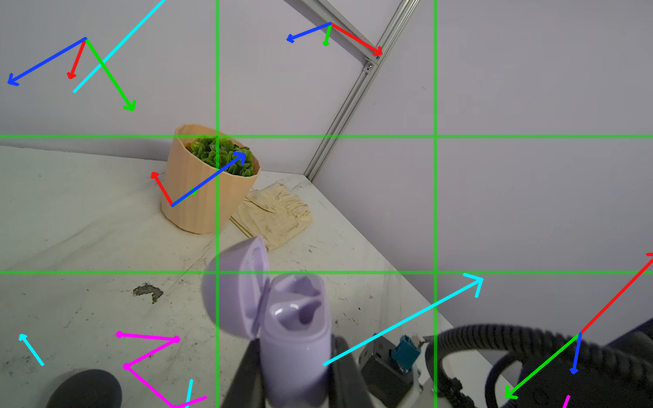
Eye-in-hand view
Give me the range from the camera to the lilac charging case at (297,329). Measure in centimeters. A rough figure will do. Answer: 8 cm
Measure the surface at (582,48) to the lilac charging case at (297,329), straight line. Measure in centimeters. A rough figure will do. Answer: 81 cm
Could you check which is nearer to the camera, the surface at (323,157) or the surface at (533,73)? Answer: the surface at (533,73)
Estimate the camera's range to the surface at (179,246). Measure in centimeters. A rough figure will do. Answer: 41 cm
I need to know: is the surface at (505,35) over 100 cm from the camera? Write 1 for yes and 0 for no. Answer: 0
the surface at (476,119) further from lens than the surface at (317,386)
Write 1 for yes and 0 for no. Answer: 1
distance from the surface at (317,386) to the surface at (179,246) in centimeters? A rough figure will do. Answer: 39 cm
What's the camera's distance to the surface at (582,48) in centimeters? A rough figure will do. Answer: 62 cm
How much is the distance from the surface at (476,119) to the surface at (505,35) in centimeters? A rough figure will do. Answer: 18 cm
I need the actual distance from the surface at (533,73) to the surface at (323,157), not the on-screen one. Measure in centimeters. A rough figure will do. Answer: 55 cm
